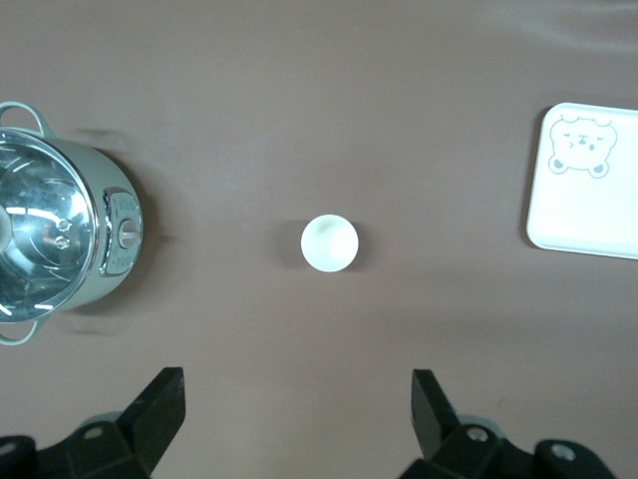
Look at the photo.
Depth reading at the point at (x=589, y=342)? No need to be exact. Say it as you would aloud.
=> sixty-one centimetres
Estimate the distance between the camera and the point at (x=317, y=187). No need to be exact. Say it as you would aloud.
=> sixty centimetres
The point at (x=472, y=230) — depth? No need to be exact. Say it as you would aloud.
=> sixty centimetres
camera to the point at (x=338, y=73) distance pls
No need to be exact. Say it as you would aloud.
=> fifty-nine centimetres
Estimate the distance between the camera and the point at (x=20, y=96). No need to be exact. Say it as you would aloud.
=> fifty-nine centimetres
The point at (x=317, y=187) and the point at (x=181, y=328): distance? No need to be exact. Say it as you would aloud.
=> thirty-one centimetres
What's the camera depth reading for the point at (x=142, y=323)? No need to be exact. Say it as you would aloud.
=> sixty-two centimetres
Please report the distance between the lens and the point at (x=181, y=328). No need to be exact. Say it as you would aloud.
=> sixty-two centimetres
